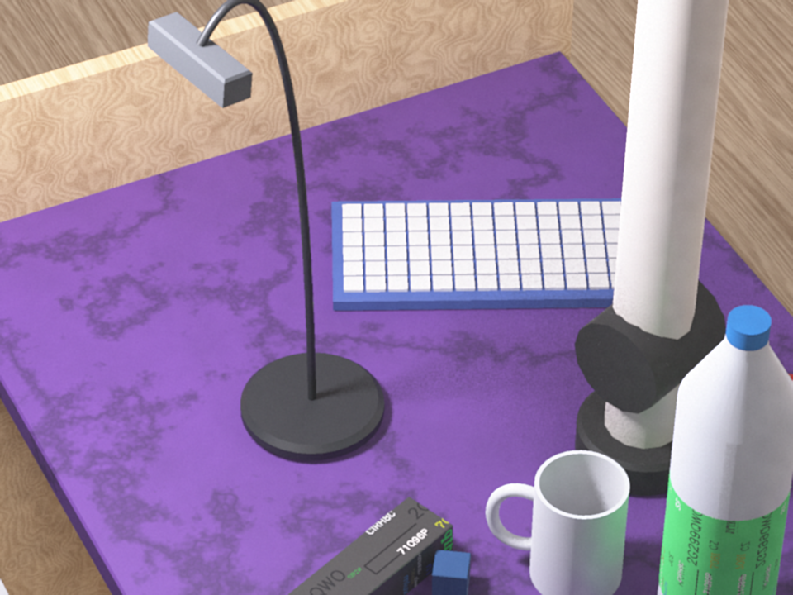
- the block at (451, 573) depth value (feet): 7
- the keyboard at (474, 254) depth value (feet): 8
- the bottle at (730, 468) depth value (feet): 7
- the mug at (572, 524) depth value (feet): 7
